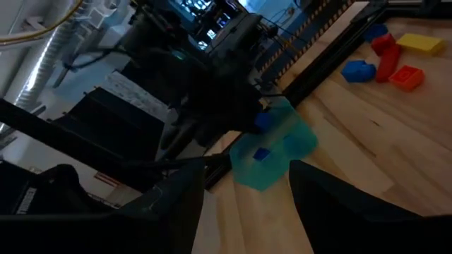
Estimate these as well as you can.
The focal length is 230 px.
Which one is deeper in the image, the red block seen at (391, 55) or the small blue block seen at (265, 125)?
Farther: the small blue block

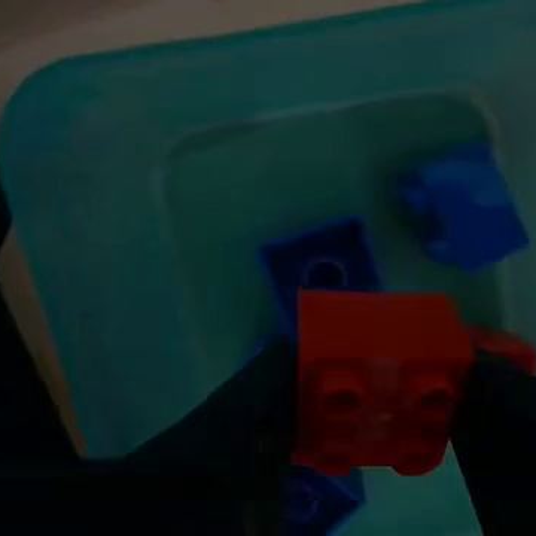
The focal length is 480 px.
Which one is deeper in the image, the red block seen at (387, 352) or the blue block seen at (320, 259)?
Farther: the blue block

